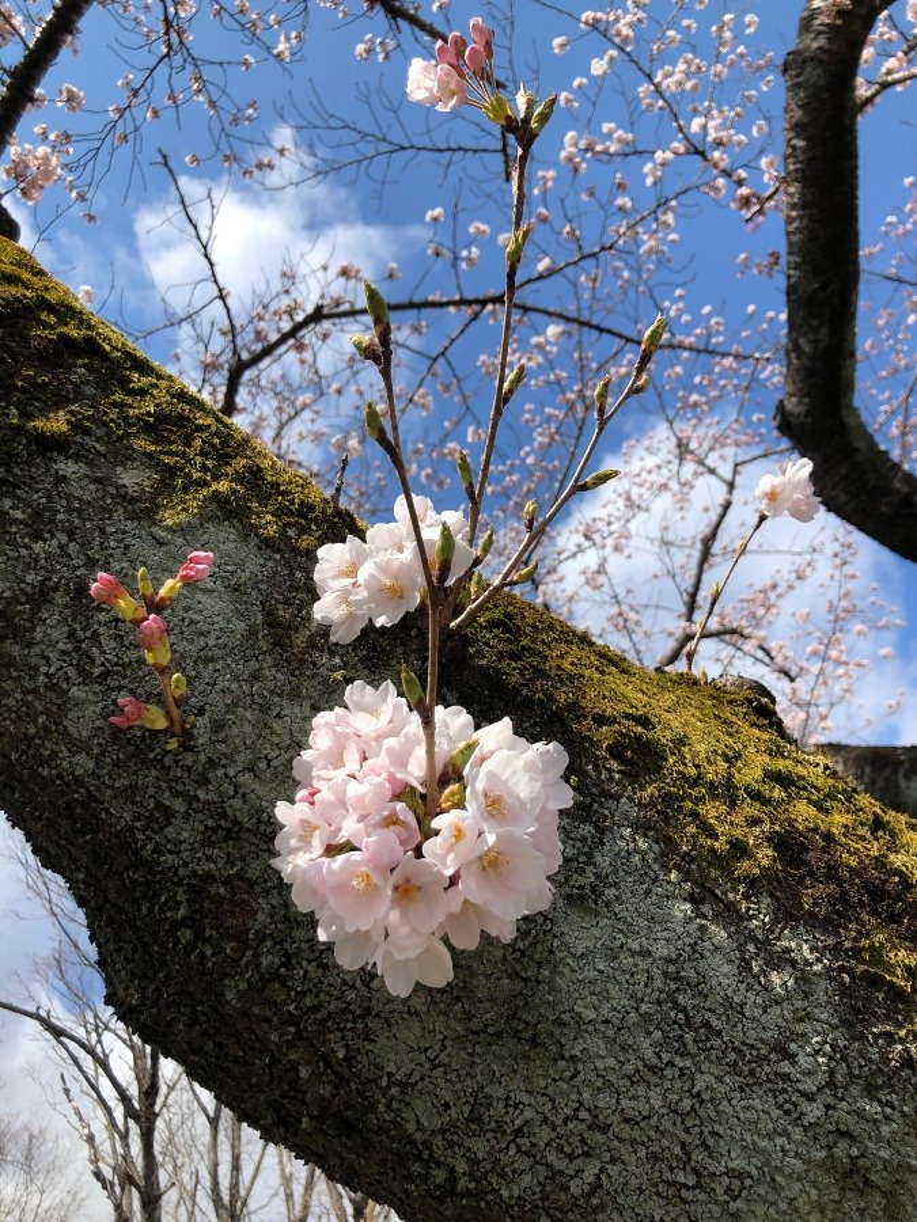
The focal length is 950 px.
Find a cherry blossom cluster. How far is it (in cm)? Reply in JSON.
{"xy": [412, 850], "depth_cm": 35.4}
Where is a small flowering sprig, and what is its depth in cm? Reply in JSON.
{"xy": [410, 758], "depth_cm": 36.7}
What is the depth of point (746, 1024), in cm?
39.1
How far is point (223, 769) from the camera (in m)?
0.43
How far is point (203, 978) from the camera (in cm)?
40.5
